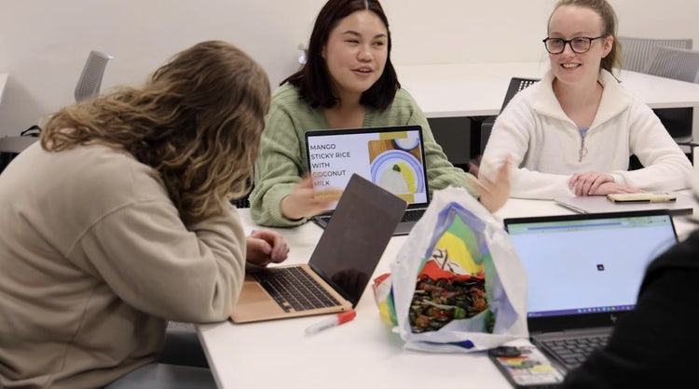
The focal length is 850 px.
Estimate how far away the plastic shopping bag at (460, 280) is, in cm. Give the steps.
Edges: (450, 187), (450, 352)
True size across the line of sight: about 27.8 cm
Apparent size = 352 - 187 = 165 px
Distance = focal length * true size / apparent size = 850 * 27.8 / 165 = 143.2 cm
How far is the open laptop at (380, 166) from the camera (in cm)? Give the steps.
Edges: (308, 172), (426, 172)
True size across the line of sight: about 30.5 cm
Apparent size = 426 - 308 = 118 px
Distance = focal length * true size / apparent size = 850 * 30.5 / 118 = 219.7 cm
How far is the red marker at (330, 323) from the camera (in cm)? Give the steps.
Edges: (305, 331), (356, 313)
True size across the line of sight: about 9.8 cm
Apparent size = sqrt((356 - 305)^2 + (331 - 313)^2) = 54 px
Distance = focal length * true size / apparent size = 850 * 9.8 / 54 = 154.3 cm
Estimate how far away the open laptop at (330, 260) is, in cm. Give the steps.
Edges: (233, 323), (384, 189)
True size across the line of sight: about 40.0 cm
Apparent size = sqrt((384 - 233)^2 + (323 - 189)^2) = 202 px
Distance = focal length * true size / apparent size = 850 * 40.0 / 202 = 168.3 cm
